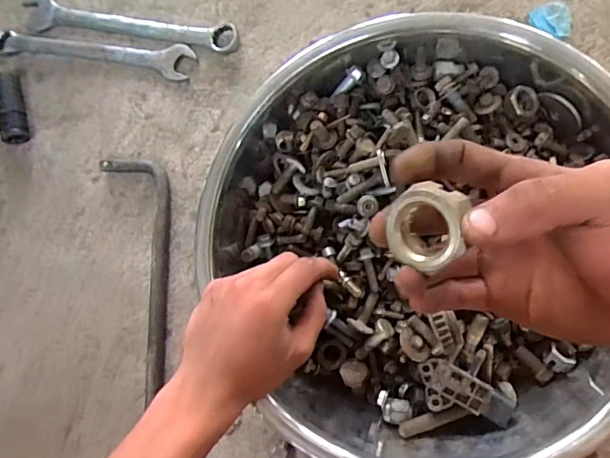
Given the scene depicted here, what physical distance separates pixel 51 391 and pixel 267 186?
0.310m

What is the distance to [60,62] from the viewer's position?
535 millimetres

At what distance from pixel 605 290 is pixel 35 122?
0.554m

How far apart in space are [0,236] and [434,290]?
478 millimetres

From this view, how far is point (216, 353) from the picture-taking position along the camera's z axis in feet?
0.995

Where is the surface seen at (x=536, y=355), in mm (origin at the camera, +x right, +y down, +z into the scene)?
(194, 106, 372)

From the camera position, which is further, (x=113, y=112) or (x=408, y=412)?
(x=113, y=112)

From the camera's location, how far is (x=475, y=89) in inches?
14.63

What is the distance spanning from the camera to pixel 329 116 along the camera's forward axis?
1.286 ft

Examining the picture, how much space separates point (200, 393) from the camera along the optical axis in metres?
0.298

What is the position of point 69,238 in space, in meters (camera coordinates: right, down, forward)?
(-0.252, 0.010, 0.501)

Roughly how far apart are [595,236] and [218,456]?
0.416 meters

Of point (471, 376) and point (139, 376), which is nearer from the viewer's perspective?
point (471, 376)

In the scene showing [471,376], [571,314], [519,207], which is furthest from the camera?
[471,376]

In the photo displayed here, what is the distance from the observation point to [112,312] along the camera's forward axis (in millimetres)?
491

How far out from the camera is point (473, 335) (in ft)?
1.209

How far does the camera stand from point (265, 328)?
0.297 metres

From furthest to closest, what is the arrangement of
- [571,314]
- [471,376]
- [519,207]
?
[471,376] > [571,314] > [519,207]

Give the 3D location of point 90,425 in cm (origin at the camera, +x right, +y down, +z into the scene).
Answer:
(-22.1, 20.3, 48.2)

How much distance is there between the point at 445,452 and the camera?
34.4 centimetres

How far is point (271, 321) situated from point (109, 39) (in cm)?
41.7

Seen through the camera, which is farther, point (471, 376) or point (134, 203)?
point (134, 203)

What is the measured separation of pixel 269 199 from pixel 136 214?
176 millimetres
